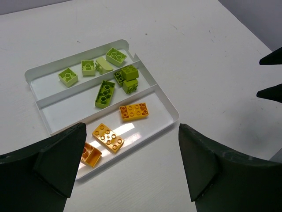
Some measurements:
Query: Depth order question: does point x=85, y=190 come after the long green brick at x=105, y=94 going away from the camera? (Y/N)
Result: N.
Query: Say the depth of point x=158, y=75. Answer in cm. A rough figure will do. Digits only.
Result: 48
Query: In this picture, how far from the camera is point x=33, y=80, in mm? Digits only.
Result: 408
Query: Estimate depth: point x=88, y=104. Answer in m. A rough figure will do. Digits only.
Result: 0.41
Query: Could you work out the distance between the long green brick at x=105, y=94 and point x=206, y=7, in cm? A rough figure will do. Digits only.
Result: 54
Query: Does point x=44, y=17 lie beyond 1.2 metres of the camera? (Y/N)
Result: N.
